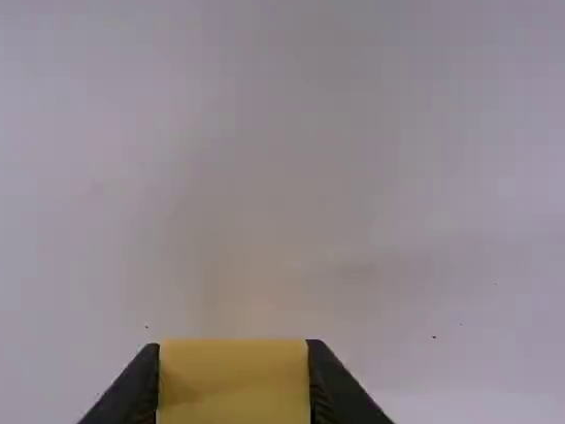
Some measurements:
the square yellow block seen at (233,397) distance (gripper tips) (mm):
12
